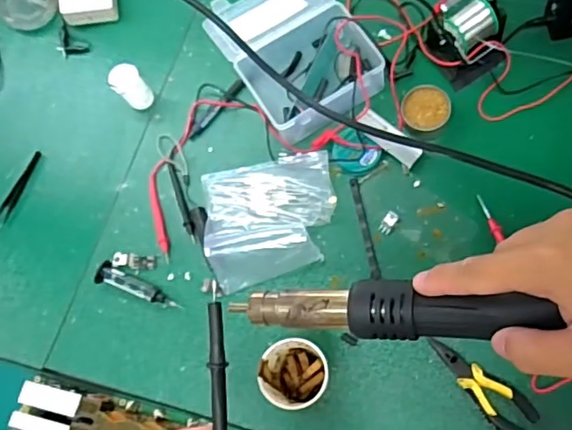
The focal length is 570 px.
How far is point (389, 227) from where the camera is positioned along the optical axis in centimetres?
72.0

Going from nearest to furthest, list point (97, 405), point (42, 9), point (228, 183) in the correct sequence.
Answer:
point (97, 405)
point (228, 183)
point (42, 9)

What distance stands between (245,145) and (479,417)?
18.24 inches

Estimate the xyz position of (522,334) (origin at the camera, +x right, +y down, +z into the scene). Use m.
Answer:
(0.123, 0.062, 0.277)

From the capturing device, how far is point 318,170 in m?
0.755

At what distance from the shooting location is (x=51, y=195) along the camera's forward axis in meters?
0.842

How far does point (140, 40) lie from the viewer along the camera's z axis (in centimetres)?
89.7

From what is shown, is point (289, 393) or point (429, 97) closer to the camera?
point (289, 393)

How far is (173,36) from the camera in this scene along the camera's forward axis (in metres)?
0.884

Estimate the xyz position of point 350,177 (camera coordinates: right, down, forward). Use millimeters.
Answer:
(88, -47, 749)

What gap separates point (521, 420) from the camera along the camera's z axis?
0.608 m

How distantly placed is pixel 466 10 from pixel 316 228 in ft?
1.100

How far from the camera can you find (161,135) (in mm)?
828

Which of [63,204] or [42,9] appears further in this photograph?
[42,9]

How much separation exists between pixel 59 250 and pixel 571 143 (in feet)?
2.231

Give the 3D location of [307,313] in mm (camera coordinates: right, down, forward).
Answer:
(15, 60, 344)

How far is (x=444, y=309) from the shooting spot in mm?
312

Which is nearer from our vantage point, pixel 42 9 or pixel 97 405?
pixel 97 405

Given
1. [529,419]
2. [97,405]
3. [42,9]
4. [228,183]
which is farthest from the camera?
[42,9]

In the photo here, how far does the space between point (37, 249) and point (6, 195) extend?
0.096m

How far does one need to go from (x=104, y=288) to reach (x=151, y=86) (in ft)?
0.940

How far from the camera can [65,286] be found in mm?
791

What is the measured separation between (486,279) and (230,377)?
0.476 metres
